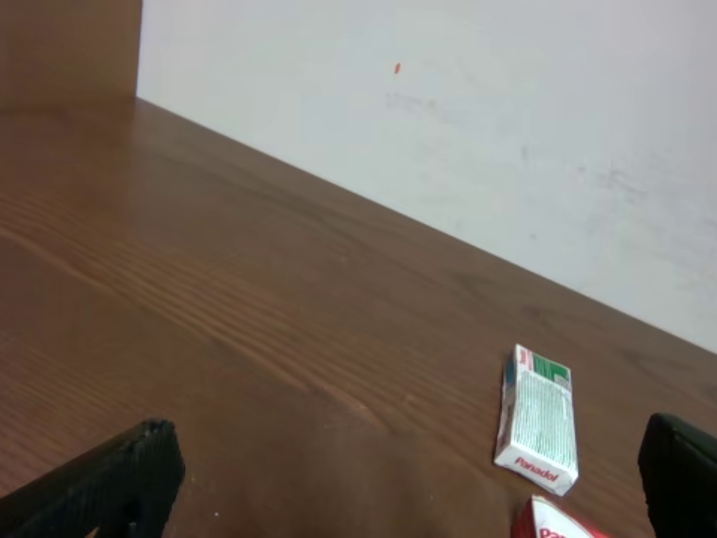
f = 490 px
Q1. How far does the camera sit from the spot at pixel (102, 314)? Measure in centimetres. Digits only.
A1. 34.6

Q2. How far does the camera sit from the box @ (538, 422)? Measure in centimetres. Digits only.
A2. 32.5

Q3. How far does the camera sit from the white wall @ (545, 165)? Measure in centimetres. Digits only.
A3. 55.0

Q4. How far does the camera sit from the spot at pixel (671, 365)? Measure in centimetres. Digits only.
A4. 50.7

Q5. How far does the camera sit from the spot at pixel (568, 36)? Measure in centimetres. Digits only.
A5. 49.2

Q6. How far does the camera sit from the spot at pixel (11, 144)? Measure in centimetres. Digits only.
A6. 50.6

